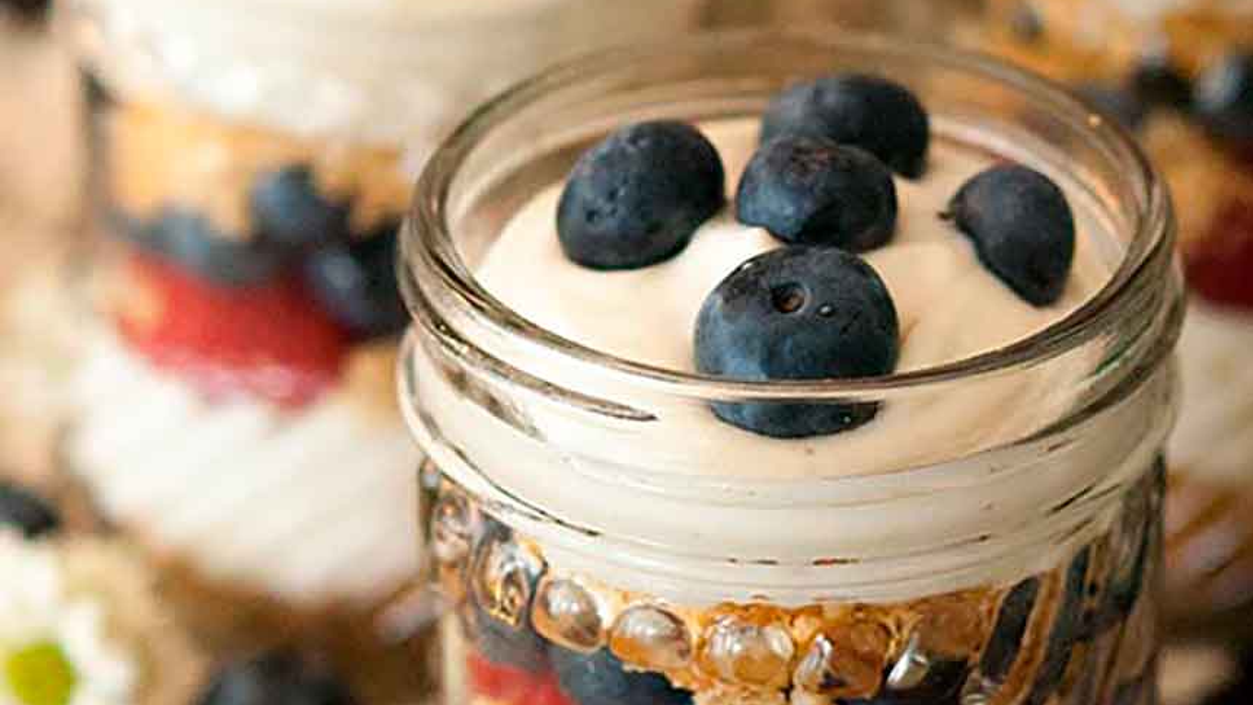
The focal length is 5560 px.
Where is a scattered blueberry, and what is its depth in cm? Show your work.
Position in the image: (797, 337)
Endpoints: (702, 375), (890, 296)
Size in the image = √((890 − 702)² + (375 − 296)²) = 204 px
True size ≈ 1.7 cm
Distance = focal length × true size / size in the image = 5560 × 1.7 / 204 = 46.3 cm
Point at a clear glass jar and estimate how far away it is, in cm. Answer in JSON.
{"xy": [799, 638], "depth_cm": 47.3}
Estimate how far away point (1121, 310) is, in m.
0.48
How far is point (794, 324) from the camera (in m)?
0.47
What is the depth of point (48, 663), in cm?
56.6
